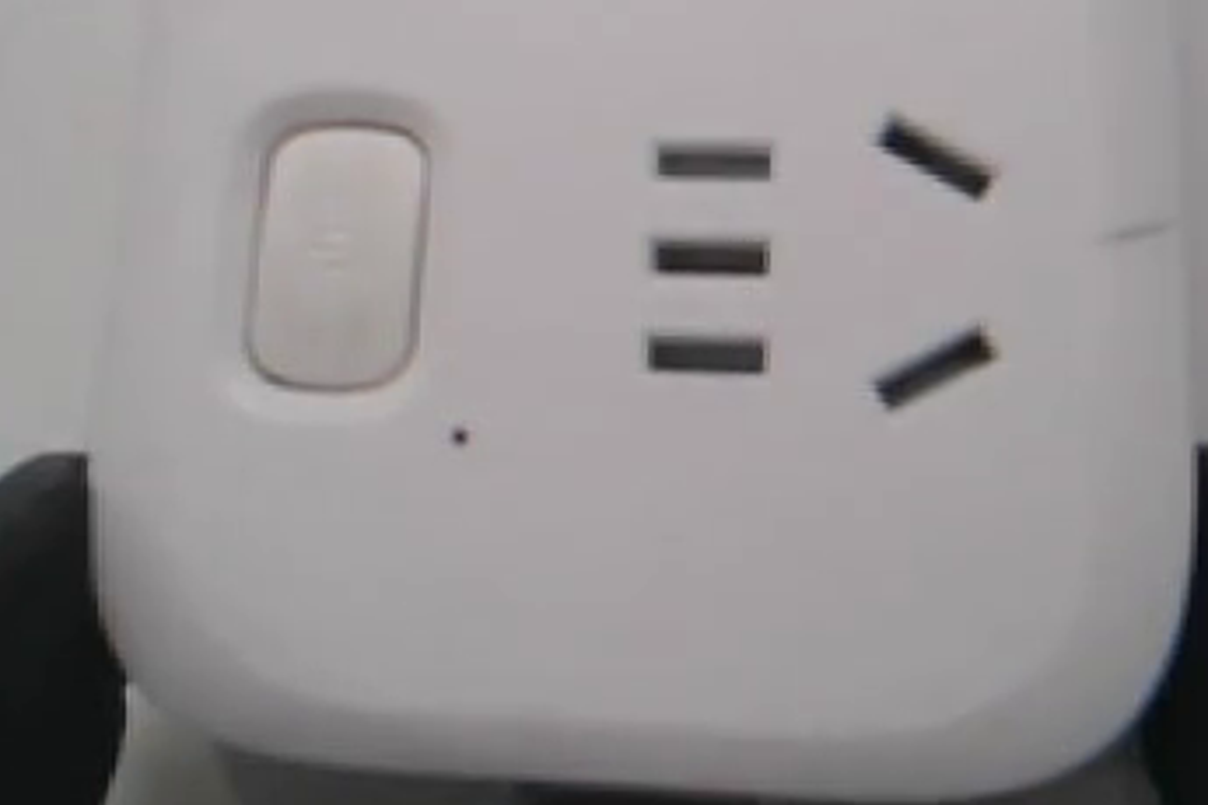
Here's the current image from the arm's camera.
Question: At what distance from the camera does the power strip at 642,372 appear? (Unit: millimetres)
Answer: I'd estimate 106 mm.

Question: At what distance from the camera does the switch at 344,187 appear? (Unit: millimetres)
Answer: I'd estimate 113 mm.

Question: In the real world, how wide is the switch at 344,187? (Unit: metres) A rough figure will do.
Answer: That'd be about 0.01 m.

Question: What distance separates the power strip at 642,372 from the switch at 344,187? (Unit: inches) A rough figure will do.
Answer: roughly 1 in

